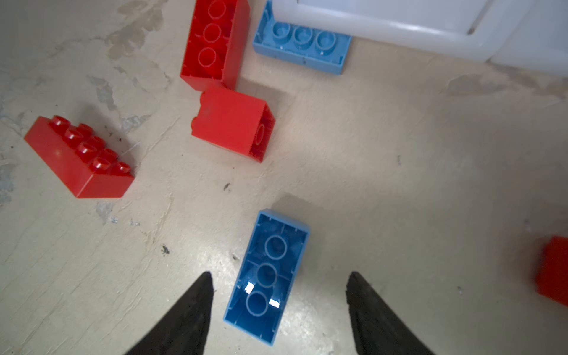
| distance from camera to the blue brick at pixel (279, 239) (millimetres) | 122 |
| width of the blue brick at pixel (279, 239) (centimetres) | 3.2 |
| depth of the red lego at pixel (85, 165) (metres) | 0.130 |
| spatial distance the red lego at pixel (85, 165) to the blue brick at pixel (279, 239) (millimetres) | 133 |
